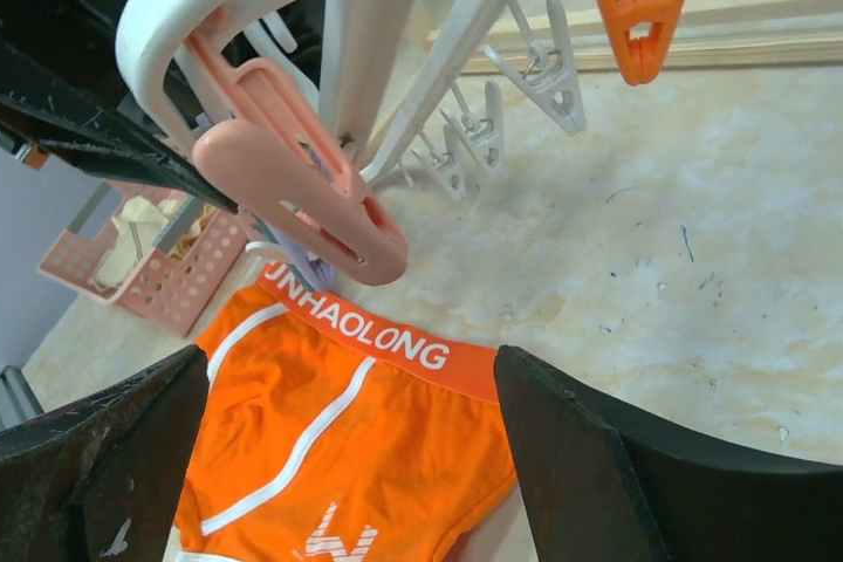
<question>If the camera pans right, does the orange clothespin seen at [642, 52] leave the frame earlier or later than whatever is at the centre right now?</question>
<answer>Later</answer>
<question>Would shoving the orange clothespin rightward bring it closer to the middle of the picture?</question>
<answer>No</answer>
